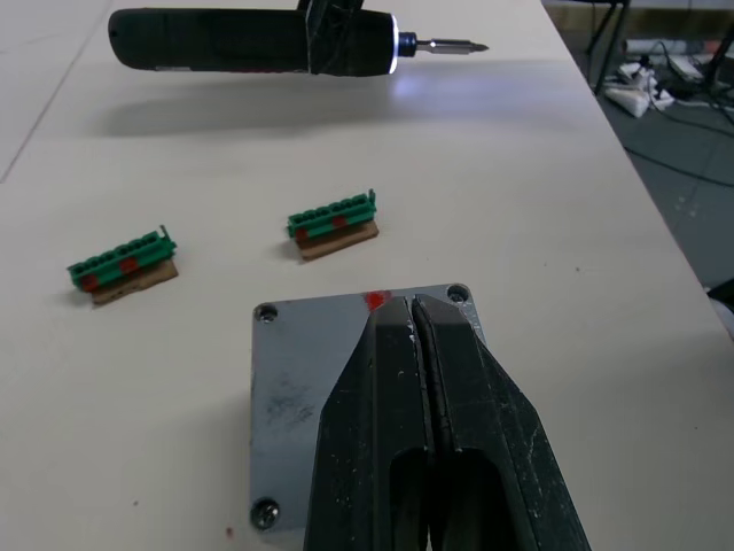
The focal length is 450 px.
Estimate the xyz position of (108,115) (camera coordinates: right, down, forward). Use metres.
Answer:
(-0.164, -0.099, 0.280)

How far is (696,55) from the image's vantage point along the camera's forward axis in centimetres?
145.1

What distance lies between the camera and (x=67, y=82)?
0.305 meters

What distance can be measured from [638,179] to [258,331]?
232 millimetres

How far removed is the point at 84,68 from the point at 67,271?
0.611 ft

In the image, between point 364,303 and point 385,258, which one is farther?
point 385,258

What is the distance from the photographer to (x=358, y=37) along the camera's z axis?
23.7cm

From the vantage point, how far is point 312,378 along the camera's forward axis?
125 mm

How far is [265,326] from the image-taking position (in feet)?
0.443

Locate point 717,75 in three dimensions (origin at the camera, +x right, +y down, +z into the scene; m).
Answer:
(1.114, -0.627, 1.401)

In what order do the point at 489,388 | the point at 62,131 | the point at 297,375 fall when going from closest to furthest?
the point at 489,388
the point at 297,375
the point at 62,131

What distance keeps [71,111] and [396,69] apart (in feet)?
0.701

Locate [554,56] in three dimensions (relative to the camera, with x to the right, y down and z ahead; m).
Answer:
(0.137, -0.158, 0.324)

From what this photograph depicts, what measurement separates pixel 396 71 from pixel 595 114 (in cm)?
13.4

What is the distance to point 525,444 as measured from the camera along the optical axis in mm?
59

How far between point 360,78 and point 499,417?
278mm

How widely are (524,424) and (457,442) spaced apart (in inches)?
0.45

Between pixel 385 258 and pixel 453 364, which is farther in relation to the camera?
pixel 385 258

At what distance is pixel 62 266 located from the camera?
0.215 m

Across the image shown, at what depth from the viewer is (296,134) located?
0.261 metres

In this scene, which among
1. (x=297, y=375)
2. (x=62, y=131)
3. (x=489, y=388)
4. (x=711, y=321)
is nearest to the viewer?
(x=489, y=388)

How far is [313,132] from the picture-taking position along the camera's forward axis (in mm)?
263

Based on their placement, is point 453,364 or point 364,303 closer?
point 453,364
